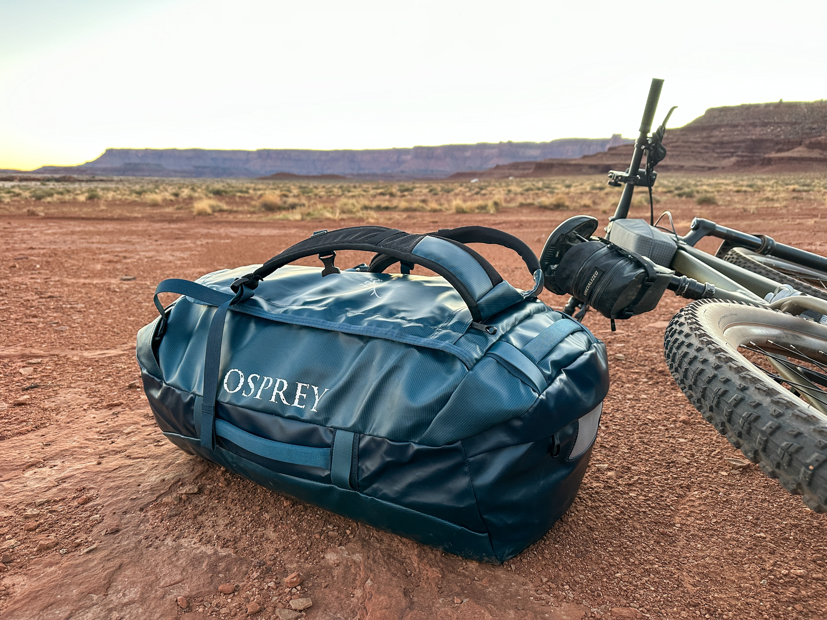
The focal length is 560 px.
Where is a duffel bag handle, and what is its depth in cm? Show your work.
Position in the image: (419, 253)
Endpoints: (268, 260), (541, 285)
Apparent size = √((541 − 268)² + (285 − 260)²) = 274 px
Real size ≈ 37.1 cm
Depth = focal length × real size / apparent size = 560 × 37.1 / 274 = 75.8 cm
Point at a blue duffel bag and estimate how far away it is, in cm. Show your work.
Position in the image: (385, 384)
Endpoints: (141, 335), (594, 431)
Apparent size = √((594 − 141)² + (431 − 335)²) = 463 px
Real size ≈ 59.9 cm
Depth = focal length × real size / apparent size = 560 × 59.9 / 463 = 72.4 cm
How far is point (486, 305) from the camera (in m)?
0.735
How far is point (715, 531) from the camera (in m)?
0.795
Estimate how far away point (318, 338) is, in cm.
75.8
